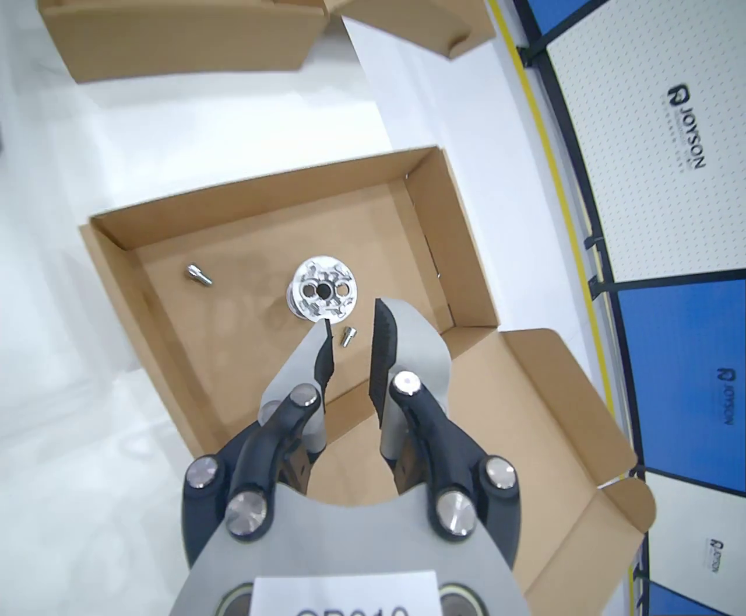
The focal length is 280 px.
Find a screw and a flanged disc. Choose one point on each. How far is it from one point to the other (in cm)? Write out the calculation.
Screw: at (198, 276), depth: about 23.4 cm
Flanged disc: at (320, 290), depth: about 23.9 cm
Gap across the image: about 10.4 cm
Depth gap = 23.9 - 23.4 = 0.5 cm
Distance = sqrt(gap across the image^2 + depth gap^2) = sqrt(10.4^2 + 0.5^2) = 10.4 cm
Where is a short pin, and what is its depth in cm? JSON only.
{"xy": [348, 336], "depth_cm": 30.0}
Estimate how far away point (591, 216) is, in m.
1.511
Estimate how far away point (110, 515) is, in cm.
20.6
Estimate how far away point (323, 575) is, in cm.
4.9
